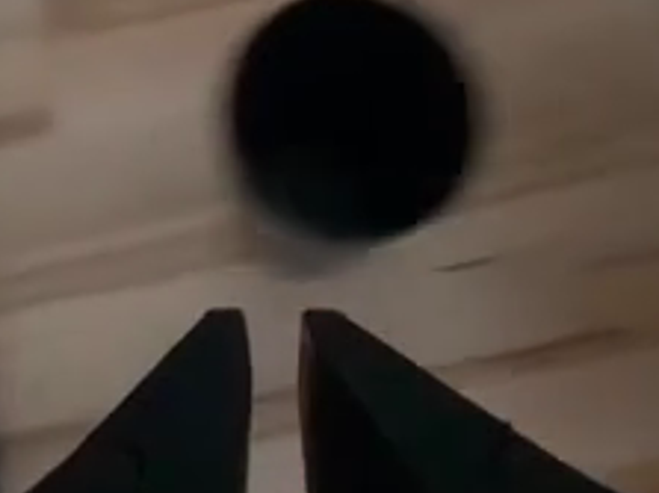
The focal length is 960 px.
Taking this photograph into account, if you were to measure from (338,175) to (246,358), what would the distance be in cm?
18.8

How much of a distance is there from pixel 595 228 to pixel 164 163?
7.14 inches

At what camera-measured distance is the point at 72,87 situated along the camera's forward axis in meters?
0.400

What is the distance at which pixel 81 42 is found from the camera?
1.325 ft

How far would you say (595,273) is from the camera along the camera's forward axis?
1.355ft

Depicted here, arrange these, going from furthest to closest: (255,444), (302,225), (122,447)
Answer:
1. (255,444)
2. (302,225)
3. (122,447)

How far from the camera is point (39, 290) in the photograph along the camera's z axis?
0.384m

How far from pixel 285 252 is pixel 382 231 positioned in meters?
0.135

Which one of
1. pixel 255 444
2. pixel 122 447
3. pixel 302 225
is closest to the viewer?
pixel 122 447

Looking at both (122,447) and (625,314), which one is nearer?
(122,447)

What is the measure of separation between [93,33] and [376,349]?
343 mm

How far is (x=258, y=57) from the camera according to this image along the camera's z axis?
275 mm

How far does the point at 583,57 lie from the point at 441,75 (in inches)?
6.55

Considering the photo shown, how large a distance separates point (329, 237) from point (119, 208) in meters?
0.155

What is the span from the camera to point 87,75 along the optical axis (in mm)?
402

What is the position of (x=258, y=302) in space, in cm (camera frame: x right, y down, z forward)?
(-3.0, 2.3, 39.4)

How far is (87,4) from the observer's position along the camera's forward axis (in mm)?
407

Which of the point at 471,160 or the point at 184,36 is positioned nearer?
the point at 471,160

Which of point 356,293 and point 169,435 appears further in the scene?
point 356,293

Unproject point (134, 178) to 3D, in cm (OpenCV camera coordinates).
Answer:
(-8.3, -2.9, 39.6)

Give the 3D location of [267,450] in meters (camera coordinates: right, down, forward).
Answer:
(-0.026, 0.080, 0.384)

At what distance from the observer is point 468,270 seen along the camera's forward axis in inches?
16.02

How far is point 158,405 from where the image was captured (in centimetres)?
7.8
